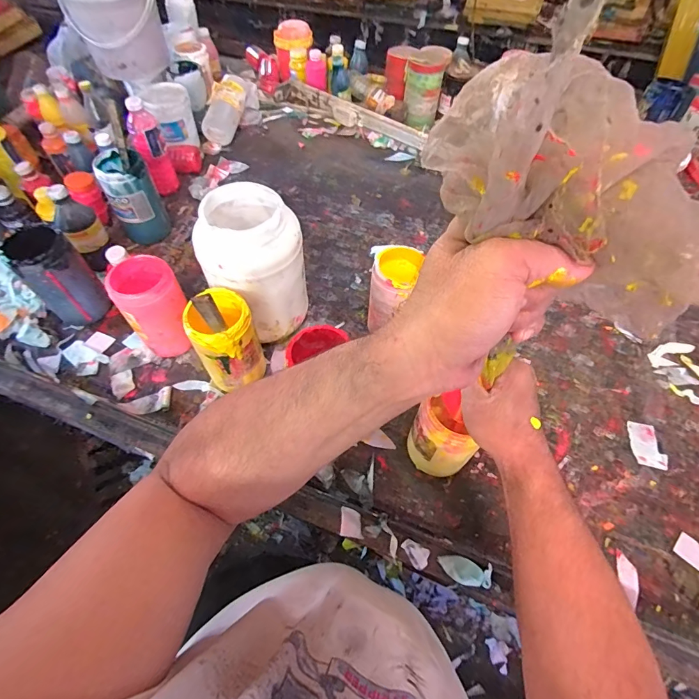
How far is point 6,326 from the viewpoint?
2.357ft

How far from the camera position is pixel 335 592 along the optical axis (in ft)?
1.350

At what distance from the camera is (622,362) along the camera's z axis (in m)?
0.715

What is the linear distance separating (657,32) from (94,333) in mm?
1954

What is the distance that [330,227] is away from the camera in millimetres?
898

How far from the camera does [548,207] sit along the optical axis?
205 millimetres

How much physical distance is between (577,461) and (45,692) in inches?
25.94

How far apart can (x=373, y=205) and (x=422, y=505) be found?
0.681 meters

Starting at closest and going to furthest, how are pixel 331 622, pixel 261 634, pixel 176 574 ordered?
pixel 176 574 < pixel 261 634 < pixel 331 622

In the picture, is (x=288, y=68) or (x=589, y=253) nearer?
(x=589, y=253)

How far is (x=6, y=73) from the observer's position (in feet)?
3.327

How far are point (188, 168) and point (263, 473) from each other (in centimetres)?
90.8

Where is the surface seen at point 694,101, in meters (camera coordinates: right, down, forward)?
(0.832, -0.598, 0.956)

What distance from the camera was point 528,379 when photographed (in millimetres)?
385

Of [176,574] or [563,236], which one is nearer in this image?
[563,236]

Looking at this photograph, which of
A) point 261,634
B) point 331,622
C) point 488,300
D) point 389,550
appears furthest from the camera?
point 389,550

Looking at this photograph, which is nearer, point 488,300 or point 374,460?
point 488,300

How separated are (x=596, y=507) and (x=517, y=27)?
1.580 metres

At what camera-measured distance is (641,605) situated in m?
0.523

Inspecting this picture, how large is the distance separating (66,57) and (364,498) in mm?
1362

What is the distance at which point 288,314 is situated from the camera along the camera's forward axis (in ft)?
2.220

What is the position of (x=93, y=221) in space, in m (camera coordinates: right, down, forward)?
(-0.481, -0.241, 0.745)

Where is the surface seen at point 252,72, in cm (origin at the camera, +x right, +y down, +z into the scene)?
(-31.6, -89.9, 128.7)
